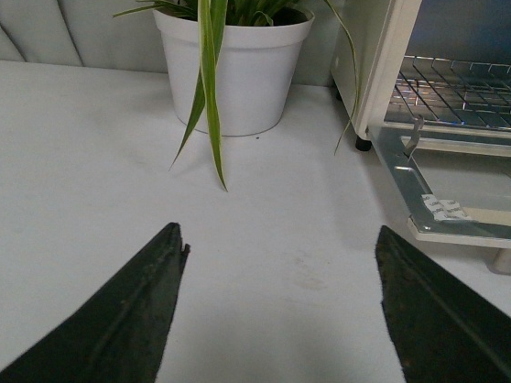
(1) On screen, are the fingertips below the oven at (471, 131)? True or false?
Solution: True.
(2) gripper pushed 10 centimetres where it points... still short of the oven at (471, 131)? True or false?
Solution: true
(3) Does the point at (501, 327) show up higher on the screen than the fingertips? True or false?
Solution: False.
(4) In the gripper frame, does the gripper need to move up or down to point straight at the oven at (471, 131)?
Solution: It's down in the gripper's frame.
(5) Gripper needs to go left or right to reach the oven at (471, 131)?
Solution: My answer: right.
